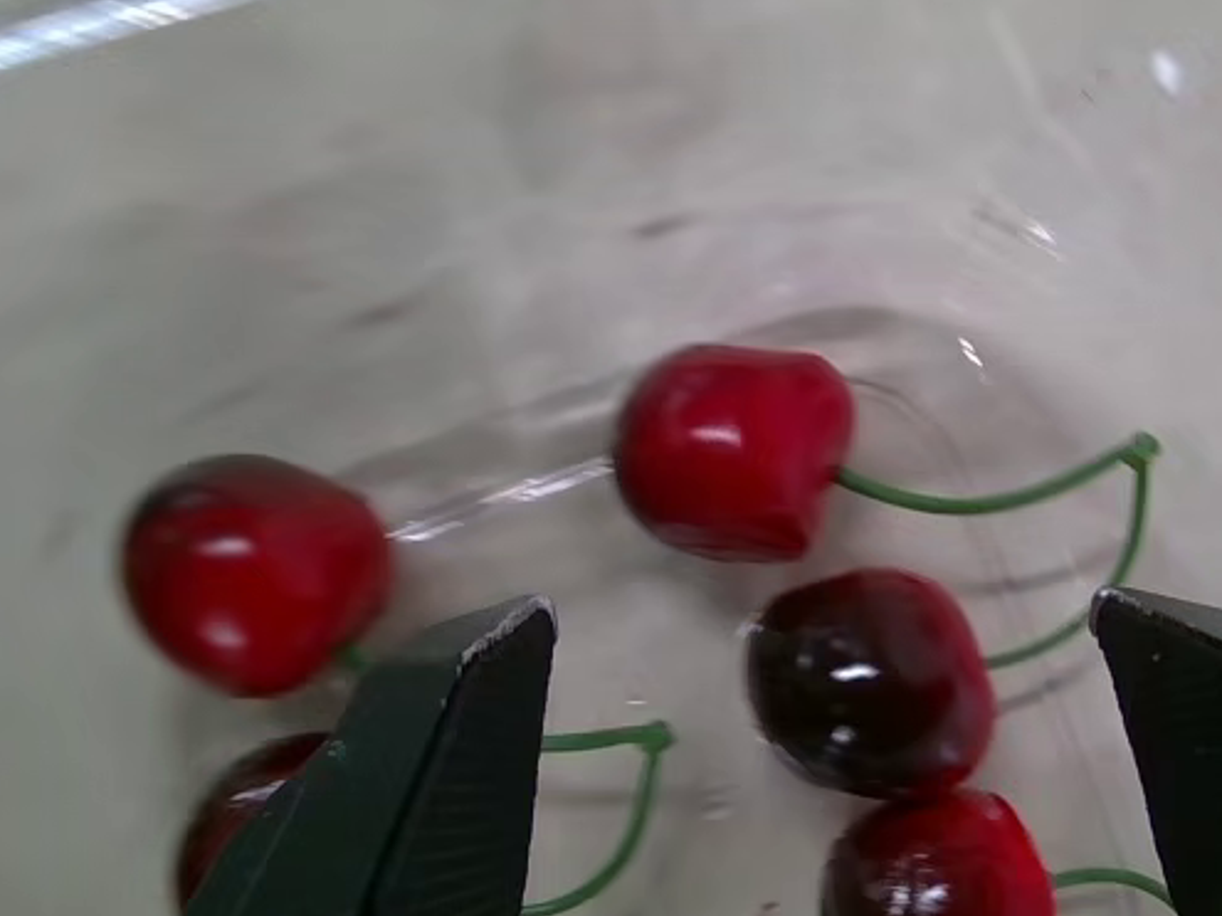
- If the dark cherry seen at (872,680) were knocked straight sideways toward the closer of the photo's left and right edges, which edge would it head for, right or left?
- Right.
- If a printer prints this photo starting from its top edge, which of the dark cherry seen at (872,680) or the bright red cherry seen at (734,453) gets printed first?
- The bright red cherry.
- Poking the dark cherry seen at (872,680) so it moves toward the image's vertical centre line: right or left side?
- Right.
